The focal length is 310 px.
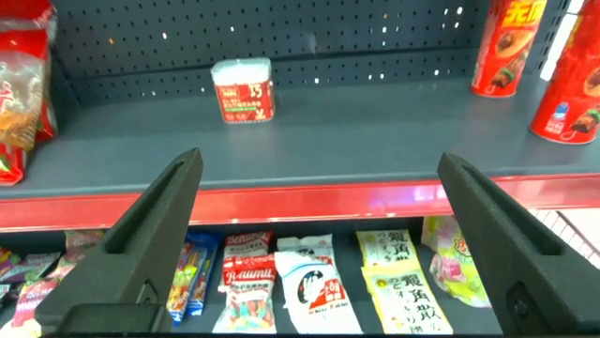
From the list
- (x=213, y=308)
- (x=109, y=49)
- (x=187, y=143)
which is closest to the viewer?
(x=187, y=143)

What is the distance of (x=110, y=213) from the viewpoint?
1.202 ft

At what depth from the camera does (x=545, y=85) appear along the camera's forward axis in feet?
1.714

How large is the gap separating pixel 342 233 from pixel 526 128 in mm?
496

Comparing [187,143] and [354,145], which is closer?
[354,145]

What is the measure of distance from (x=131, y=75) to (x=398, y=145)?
20.44 inches

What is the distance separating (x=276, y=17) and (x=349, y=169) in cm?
33.8

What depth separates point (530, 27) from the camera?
0.437 meters

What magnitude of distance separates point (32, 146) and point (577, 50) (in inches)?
29.01

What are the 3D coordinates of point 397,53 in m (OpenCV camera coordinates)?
(0.178, -0.218, 0.565)

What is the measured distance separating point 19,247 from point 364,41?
1.070 meters

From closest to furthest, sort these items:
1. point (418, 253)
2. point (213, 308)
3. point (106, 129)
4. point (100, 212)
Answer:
point (100, 212), point (106, 129), point (213, 308), point (418, 253)

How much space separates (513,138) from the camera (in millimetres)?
396

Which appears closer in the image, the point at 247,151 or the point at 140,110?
the point at 247,151

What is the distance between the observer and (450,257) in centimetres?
63.6

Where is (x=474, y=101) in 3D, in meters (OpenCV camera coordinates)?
(0.280, -0.115, 0.496)

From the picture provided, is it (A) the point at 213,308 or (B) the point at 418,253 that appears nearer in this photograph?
(A) the point at 213,308

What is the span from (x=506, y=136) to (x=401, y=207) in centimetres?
18.8

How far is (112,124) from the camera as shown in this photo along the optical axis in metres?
0.534

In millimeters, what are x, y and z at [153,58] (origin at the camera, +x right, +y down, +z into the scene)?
(-279, -216, 581)

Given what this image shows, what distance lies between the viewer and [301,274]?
25.62 inches

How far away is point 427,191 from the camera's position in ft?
1.110

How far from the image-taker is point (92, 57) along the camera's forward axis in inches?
22.86
